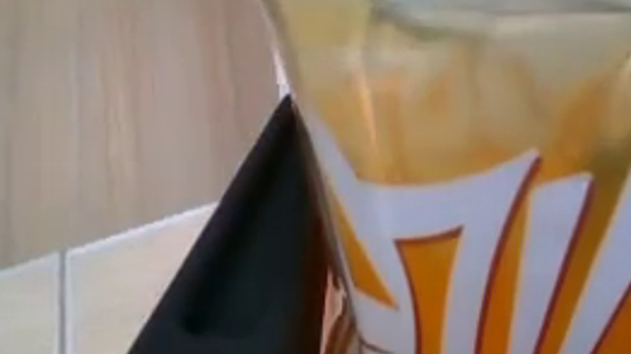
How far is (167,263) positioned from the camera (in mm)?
409

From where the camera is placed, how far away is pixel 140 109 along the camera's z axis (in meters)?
1.209

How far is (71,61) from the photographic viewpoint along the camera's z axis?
4.319 ft

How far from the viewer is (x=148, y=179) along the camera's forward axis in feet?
3.780

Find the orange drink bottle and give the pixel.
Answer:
[511,181]

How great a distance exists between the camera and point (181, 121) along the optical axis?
1166mm

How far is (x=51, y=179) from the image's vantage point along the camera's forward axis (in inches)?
48.49

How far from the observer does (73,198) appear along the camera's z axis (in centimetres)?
119.7

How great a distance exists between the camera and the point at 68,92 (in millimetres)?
1289
